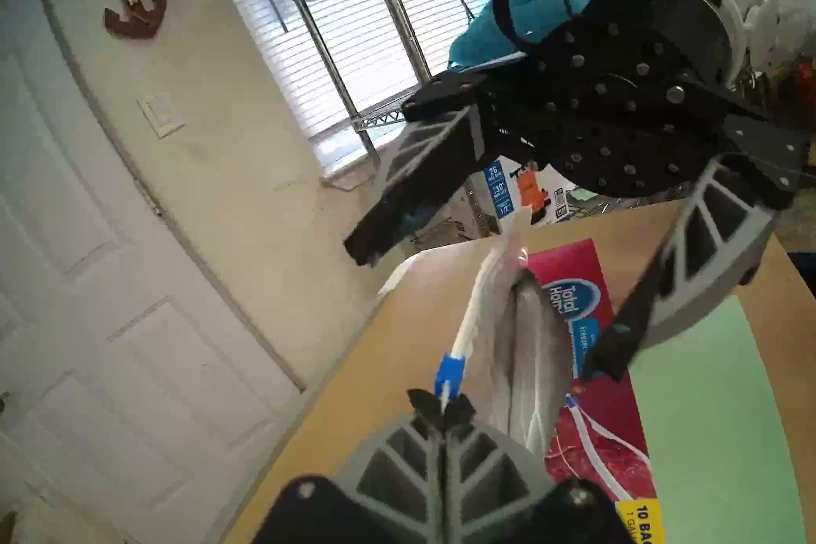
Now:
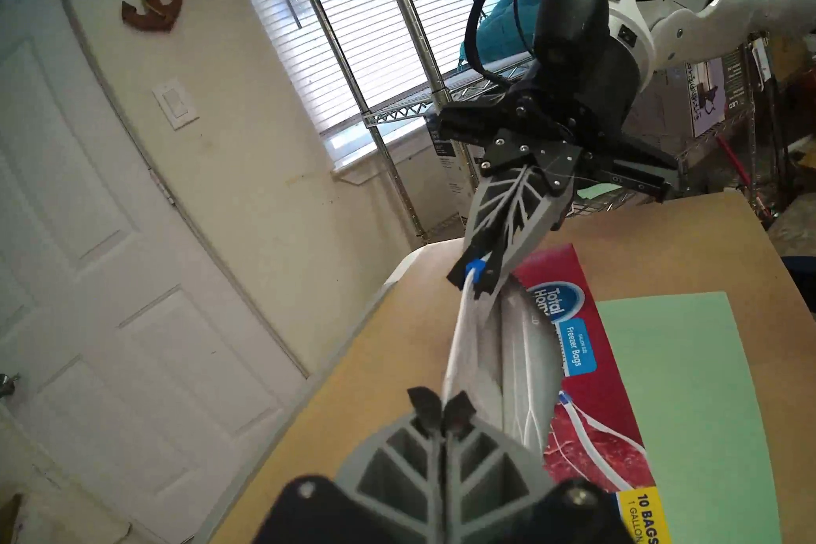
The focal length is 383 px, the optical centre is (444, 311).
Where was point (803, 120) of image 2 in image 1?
[798, 115]
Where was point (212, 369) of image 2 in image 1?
[204, 381]
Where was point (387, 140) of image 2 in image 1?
[378, 144]
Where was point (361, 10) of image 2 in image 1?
[348, 12]
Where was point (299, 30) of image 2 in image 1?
[286, 34]
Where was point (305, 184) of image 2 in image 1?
[295, 190]
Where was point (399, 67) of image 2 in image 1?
[389, 70]
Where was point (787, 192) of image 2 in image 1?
hidden
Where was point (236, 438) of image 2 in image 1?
[231, 451]
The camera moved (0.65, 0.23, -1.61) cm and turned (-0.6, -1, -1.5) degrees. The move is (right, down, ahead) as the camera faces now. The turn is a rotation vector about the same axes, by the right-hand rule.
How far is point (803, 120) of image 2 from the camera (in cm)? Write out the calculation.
In image 1: (798, 115)
Lens distortion: too large to triangulate
Estimated depth ≈ 143.2 cm
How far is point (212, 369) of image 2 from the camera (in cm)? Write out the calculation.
In image 1: (204, 381)
Lens distortion: too large to triangulate
Estimated depth ≈ 111.4 cm
